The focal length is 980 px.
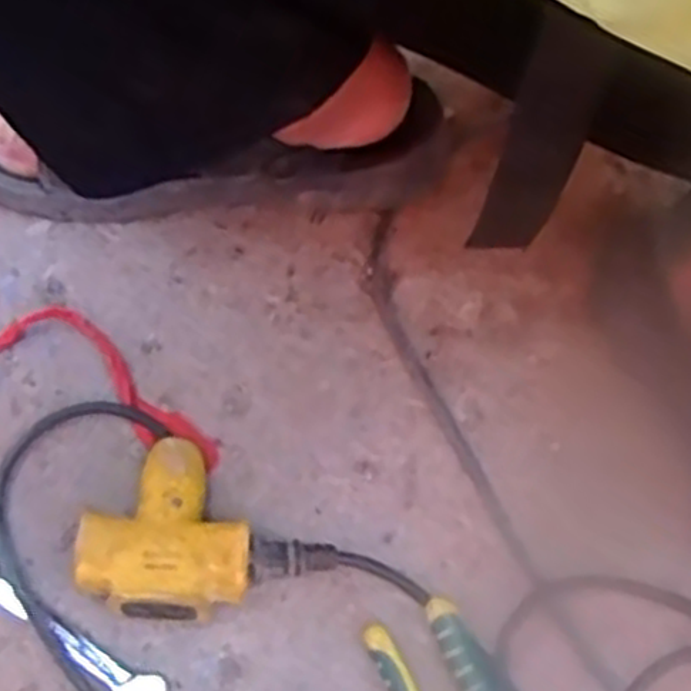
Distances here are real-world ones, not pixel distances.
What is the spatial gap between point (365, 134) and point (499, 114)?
11.0cm

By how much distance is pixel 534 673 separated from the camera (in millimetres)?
499

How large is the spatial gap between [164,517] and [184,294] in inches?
6.04

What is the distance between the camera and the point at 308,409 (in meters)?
0.544

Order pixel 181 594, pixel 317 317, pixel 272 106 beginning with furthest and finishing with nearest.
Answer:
pixel 317 317 > pixel 272 106 > pixel 181 594

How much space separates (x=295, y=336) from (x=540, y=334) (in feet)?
0.474

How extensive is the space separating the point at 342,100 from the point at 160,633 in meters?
0.307

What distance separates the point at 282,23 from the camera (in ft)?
1.568

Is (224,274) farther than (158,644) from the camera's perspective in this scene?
Yes

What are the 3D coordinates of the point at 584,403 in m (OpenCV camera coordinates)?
(0.131, 0.033, 0.557)

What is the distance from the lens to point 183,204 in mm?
597

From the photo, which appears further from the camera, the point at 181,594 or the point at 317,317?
the point at 317,317

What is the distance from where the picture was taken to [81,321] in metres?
0.550

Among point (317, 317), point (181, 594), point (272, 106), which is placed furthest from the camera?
point (317, 317)

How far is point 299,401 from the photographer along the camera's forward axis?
1.789ft

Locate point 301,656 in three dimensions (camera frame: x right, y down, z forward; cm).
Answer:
(-2.3, 15.5, 48.5)

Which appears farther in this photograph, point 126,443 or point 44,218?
point 44,218

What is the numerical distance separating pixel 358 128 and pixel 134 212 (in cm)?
14.2

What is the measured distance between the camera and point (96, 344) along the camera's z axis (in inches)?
21.28

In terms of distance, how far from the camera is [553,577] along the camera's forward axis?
52.5 cm

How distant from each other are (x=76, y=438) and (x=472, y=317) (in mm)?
239

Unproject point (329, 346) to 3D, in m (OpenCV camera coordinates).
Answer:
(-0.010, 0.001, 0.563)

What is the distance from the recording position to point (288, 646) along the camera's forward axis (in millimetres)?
486
